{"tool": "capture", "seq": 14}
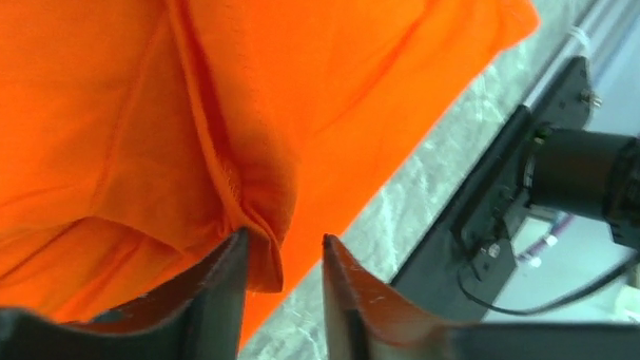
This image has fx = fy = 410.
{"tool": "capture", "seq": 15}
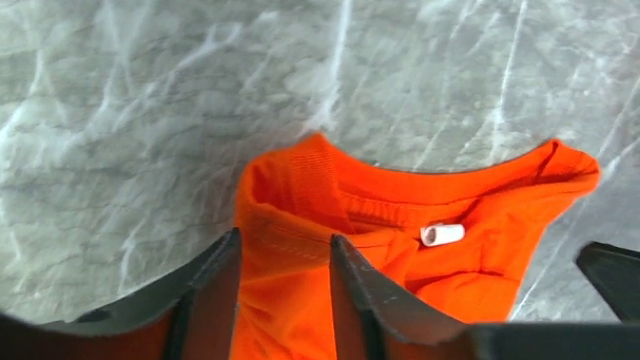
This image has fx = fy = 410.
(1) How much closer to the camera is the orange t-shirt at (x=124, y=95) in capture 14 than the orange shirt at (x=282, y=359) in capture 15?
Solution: 6.1 cm
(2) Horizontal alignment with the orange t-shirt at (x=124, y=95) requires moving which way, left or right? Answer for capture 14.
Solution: left
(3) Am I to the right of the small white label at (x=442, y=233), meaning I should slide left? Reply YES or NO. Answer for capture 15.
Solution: NO
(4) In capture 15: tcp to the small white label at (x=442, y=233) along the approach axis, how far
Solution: approximately 4.1 cm
